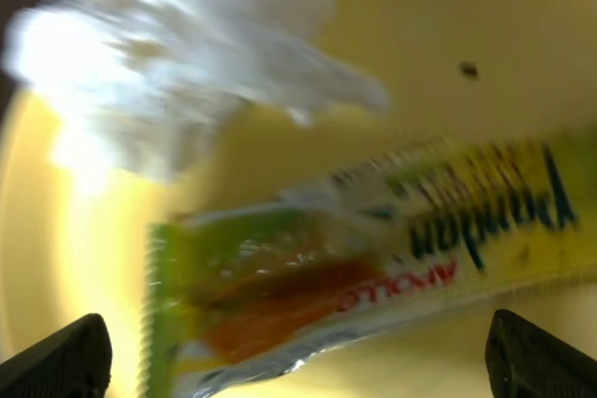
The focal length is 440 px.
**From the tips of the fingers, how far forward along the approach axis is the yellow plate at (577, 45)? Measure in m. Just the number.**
0.047

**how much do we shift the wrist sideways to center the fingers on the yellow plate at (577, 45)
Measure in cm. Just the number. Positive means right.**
7.5

